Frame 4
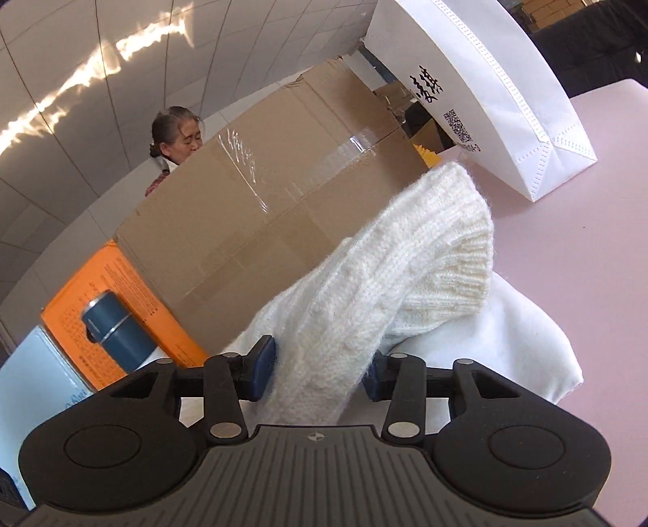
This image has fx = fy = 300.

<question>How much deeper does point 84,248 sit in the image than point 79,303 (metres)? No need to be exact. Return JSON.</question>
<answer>{"value_m": 2.8}</answer>
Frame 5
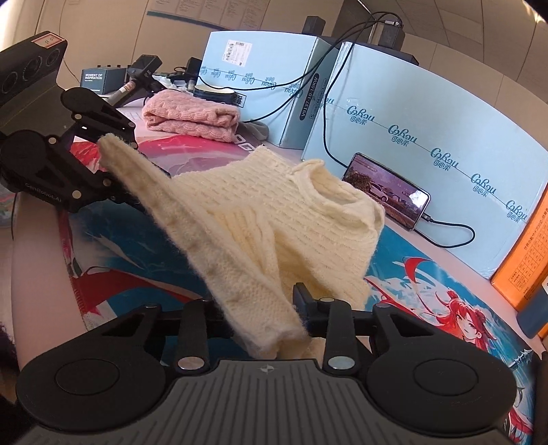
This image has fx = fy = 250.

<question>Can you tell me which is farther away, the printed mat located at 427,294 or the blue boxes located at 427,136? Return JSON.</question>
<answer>{"value": "blue boxes"}</answer>
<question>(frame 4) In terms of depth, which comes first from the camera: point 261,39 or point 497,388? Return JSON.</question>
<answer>{"value": "point 497,388"}</answer>
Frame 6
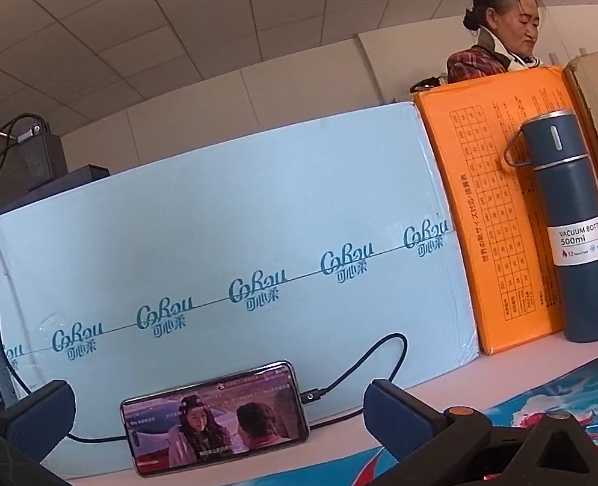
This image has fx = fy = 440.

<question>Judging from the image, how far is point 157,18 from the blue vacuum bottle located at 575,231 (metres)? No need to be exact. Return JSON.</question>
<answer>{"value_m": 3.1}</answer>
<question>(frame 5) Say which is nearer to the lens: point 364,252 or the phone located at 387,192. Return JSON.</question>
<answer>{"value": "point 364,252"}</answer>
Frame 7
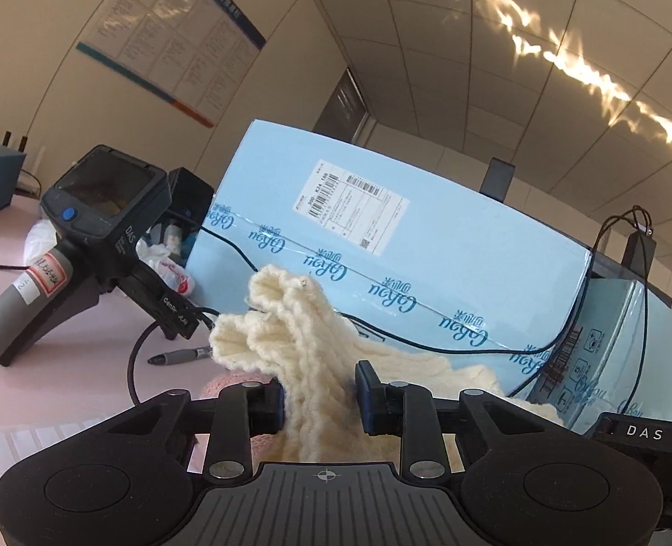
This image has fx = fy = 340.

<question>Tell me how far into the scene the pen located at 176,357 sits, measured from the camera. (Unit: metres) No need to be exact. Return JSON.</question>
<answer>{"value_m": 0.3}</answer>
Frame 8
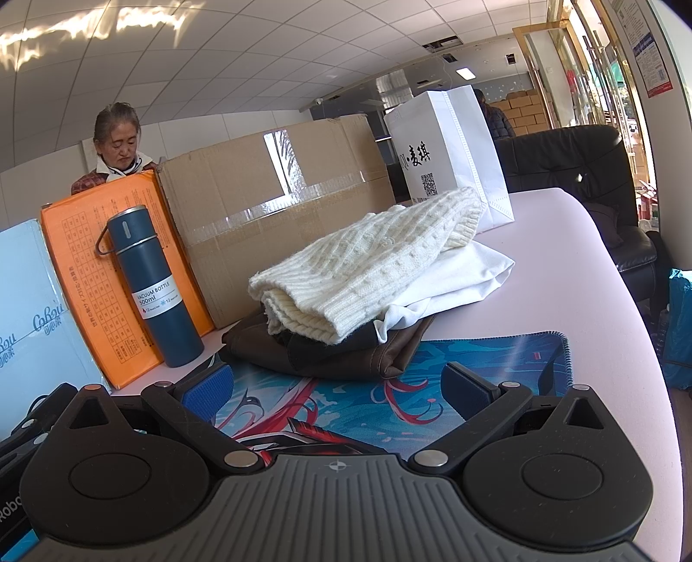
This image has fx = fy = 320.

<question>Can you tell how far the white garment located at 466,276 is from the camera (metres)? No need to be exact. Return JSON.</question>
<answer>{"value_m": 0.3}</answer>
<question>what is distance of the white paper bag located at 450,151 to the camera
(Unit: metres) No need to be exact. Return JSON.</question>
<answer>{"value_m": 0.5}</answer>
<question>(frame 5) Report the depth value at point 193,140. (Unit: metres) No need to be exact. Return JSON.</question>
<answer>{"value_m": 0.4}</answer>
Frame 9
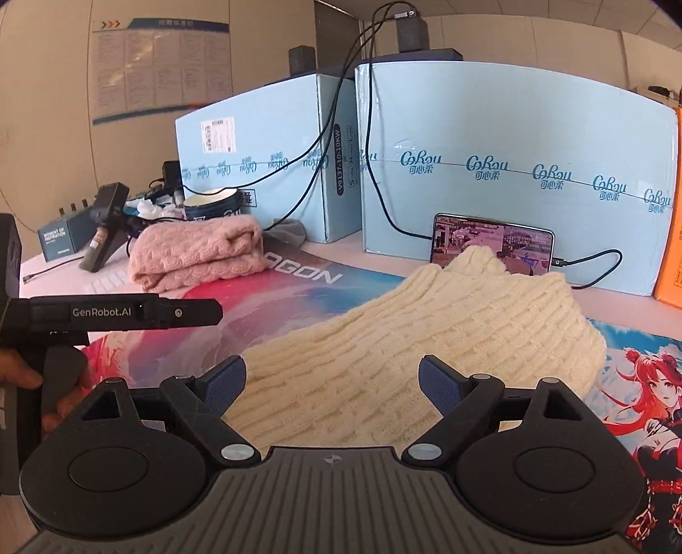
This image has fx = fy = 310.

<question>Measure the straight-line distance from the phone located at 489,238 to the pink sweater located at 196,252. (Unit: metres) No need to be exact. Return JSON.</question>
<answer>{"value_m": 0.4}</answer>
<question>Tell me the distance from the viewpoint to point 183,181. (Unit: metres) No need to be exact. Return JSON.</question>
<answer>{"value_m": 0.7}</answer>
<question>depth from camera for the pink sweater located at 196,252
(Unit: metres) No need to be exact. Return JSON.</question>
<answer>{"value_m": 0.4}</answer>
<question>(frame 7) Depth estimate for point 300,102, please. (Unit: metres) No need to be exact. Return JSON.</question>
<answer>{"value_m": 2.8}</answer>
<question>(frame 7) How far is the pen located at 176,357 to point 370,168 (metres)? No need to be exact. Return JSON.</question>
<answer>{"value_m": 0.3}</answer>
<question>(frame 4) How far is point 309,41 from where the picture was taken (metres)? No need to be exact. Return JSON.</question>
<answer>{"value_m": 3.5}</answer>
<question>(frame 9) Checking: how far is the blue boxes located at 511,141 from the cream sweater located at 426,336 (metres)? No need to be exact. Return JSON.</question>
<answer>{"value_m": 0.3}</answer>
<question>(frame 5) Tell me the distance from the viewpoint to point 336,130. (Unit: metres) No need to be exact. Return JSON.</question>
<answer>{"value_m": 0.5}</answer>
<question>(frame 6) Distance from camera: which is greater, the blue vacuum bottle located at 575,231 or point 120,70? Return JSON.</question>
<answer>{"value": "point 120,70"}</answer>
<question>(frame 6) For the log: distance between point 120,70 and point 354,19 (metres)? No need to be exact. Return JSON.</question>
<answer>{"value_m": 2.1}</answer>
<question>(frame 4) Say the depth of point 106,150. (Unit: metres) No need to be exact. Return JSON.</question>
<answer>{"value_m": 2.6}</answer>
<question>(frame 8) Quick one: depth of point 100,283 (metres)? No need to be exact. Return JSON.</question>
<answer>{"value_m": 0.4}</answer>
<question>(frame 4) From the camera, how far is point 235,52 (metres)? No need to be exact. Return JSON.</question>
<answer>{"value_m": 2.8}</answer>
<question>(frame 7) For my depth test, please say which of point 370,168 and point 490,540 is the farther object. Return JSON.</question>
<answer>{"value": "point 370,168"}</answer>
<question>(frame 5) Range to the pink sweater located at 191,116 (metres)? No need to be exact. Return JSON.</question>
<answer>{"value_m": 0.4}</answer>
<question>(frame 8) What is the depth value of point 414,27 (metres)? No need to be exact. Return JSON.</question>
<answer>{"value_m": 3.0}</answer>
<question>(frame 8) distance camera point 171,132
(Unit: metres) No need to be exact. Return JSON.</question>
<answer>{"value_m": 3.8}</answer>
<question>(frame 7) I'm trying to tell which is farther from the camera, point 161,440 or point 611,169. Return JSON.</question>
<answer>{"value": "point 611,169"}</answer>
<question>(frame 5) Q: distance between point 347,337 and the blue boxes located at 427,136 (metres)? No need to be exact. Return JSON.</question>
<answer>{"value_m": 0.4}</answer>
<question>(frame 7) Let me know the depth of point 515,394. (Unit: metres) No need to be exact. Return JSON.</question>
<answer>{"value_m": 0.3}</answer>
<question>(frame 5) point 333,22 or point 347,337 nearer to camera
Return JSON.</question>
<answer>{"value": "point 347,337"}</answer>
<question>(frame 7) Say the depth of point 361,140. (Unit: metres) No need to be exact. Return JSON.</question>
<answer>{"value_m": 4.3}</answer>
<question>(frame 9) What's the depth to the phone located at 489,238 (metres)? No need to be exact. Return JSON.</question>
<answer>{"value_m": 0.4}</answer>
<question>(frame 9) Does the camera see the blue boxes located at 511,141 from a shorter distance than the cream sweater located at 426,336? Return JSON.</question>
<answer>{"value": false}</answer>
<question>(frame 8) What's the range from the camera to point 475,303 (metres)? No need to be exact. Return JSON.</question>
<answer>{"value_m": 0.3}</answer>
